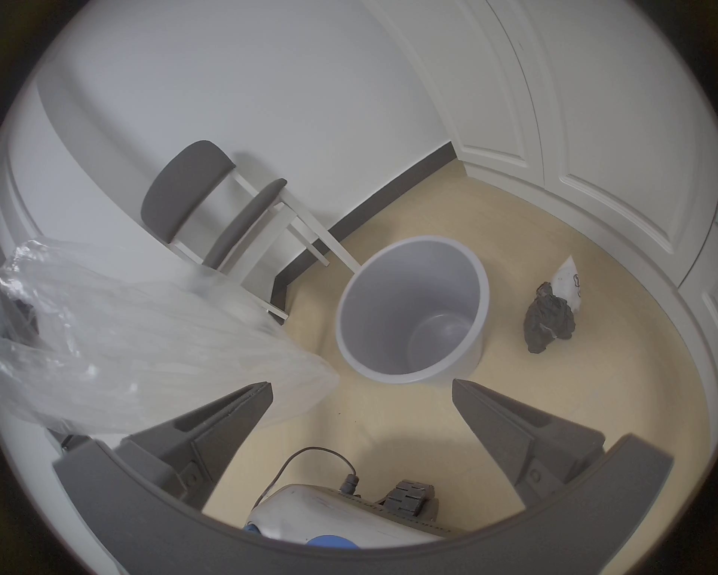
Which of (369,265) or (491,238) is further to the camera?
(491,238)

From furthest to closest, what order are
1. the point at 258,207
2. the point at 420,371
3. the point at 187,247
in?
1. the point at 187,247
2. the point at 258,207
3. the point at 420,371

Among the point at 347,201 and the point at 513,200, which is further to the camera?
the point at 347,201

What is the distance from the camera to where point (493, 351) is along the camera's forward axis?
0.339 m

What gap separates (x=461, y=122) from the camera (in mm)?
453

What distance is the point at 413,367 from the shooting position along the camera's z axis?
421 mm

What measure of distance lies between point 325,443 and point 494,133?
96.0 centimetres

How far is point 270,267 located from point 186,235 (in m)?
0.467

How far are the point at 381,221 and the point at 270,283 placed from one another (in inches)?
25.69

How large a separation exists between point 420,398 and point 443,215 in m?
0.598

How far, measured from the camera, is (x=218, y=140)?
55.6cm

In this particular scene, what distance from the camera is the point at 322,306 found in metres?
0.780

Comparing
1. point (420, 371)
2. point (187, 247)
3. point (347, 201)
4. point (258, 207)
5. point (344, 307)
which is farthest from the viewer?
point (347, 201)

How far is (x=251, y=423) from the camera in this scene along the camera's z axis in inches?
2.67

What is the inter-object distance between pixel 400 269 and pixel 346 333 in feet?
0.513

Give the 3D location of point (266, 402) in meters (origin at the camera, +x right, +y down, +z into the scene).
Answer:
(-0.047, 0.058, 0.083)

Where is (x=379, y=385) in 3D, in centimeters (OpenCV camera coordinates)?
(5.3, 24.5, 45.3)

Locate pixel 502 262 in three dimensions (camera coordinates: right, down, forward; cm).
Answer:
(36.9, -6.4, 42.5)

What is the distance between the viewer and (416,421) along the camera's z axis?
35.3 centimetres

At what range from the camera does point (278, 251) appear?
95.4 cm

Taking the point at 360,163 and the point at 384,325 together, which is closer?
the point at 384,325

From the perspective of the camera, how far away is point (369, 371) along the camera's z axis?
224mm

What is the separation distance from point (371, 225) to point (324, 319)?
49.2 centimetres
